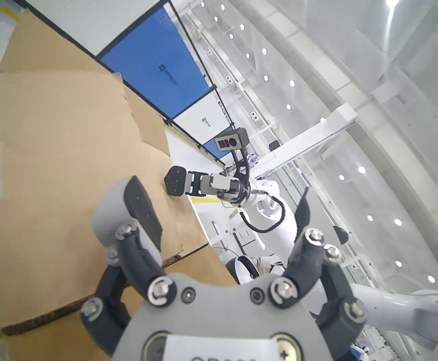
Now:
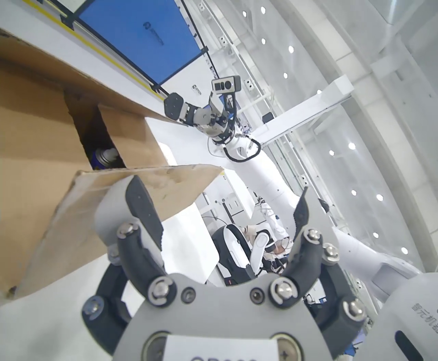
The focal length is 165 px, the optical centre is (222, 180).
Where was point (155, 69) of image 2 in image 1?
[168, 105]
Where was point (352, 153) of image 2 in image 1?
[363, 177]
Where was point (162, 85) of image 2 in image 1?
[174, 119]
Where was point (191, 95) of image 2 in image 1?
[201, 127]
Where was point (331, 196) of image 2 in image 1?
[346, 223]
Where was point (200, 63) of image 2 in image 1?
[209, 99]
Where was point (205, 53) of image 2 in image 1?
[214, 90]
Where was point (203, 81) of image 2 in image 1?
[212, 114]
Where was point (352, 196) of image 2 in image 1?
[369, 222]
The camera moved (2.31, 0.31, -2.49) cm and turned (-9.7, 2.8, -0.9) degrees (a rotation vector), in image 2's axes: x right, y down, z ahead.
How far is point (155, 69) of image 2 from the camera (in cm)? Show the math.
Match in image 1: (168, 105)
Lens distortion: too large to triangulate
Depth ≈ 250.5 cm
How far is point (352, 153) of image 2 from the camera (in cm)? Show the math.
Match in image 1: (363, 177)
Lens distortion: too large to triangulate
Depth ≈ 589.0 cm
